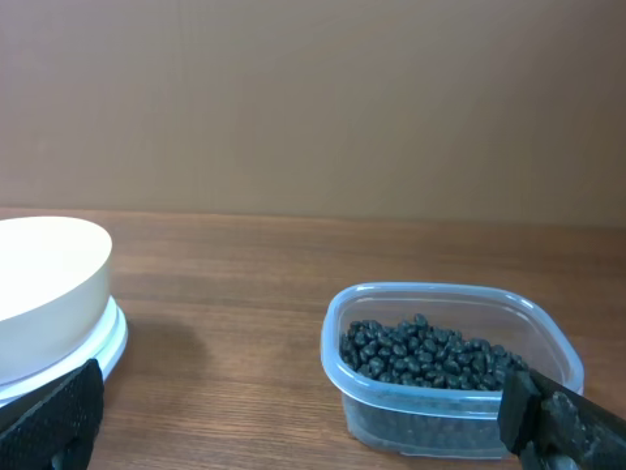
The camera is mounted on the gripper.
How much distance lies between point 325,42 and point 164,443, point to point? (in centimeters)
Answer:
Around 46.6 cm.
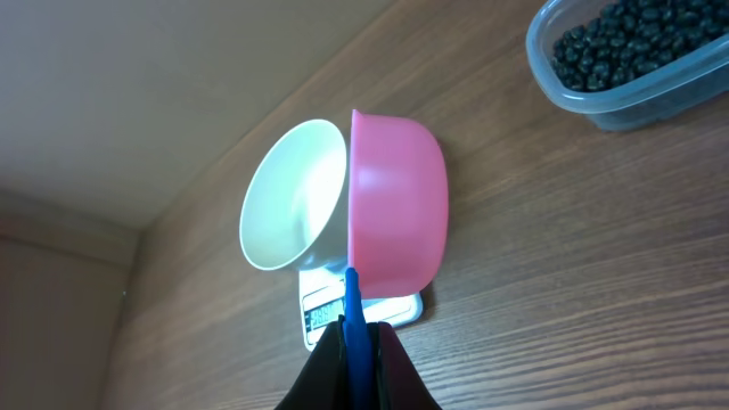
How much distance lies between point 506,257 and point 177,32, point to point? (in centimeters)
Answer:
Around 57.9 cm.
